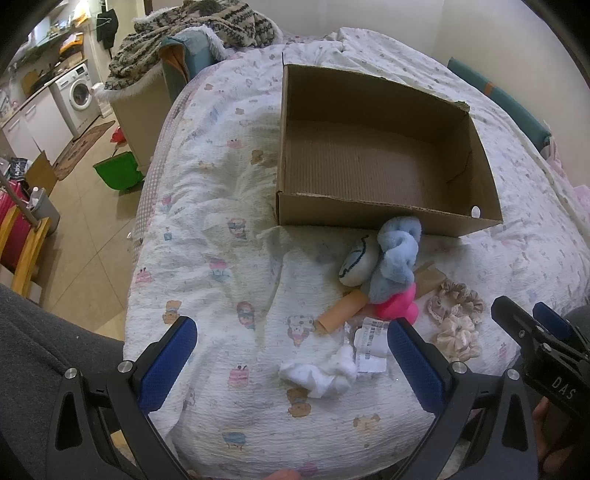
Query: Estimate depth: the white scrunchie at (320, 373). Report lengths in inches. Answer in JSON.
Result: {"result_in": 6.2}
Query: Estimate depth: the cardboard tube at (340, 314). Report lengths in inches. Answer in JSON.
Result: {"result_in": 8.1}
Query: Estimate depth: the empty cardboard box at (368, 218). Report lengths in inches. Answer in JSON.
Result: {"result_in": 8.7}
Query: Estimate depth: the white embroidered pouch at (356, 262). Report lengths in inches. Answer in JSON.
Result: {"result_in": 8.1}
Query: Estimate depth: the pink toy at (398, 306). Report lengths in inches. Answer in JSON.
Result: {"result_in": 7.6}
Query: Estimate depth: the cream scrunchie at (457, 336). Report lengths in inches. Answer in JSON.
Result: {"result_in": 6.6}
